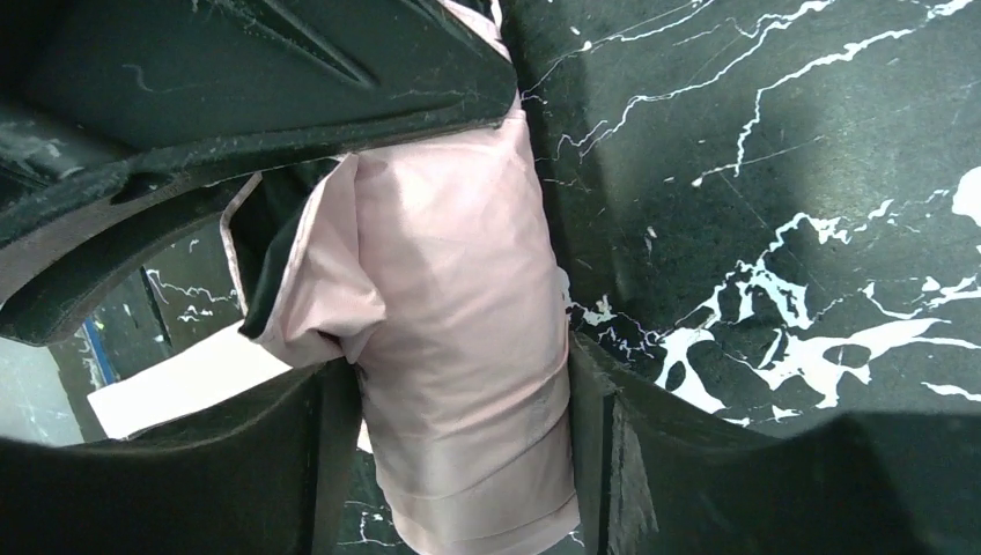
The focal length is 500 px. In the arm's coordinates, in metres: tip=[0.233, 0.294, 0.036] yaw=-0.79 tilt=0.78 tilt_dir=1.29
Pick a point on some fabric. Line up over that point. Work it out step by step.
Fabric: pixel (420, 294)
Spot straight below the gripper: (464, 341)
Offset right in the picture ≈ 0.008 m (as if seen from straight overhead; perspective puts the point's pixel left of the landing spot)
Offset up in the picture ≈ 0.023 m
Picture right, in the arm's axes = (cos(yaw), sin(yaw)) = (cos(-0.79), sin(-0.79)) = (0.704, -0.710)
Picture up, in the arm's axes = (-sin(yaw), cos(yaw)) = (0.710, 0.704)
Move = offset right × picture right + offset up × picture up = 0.008 × (0.704, -0.710) + 0.023 × (0.710, 0.704) = (0.022, 0.011) m
New position = tip + move = (0.233, 0.294) + (0.022, 0.011) = (0.255, 0.305) m
Distance to move = √(0.022² + 0.011²) = 0.025 m
Lined up before moving (within 0.02 m)? 0.025 ≥ 0.02, so no
